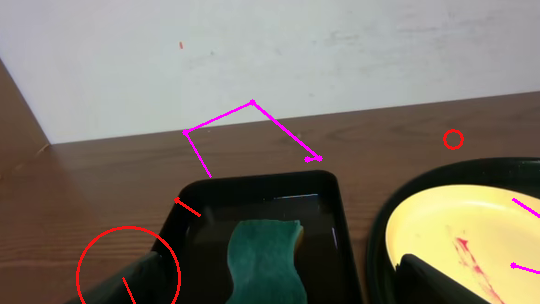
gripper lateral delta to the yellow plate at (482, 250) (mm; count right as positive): 189
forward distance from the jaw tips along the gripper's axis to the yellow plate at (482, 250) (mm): 142
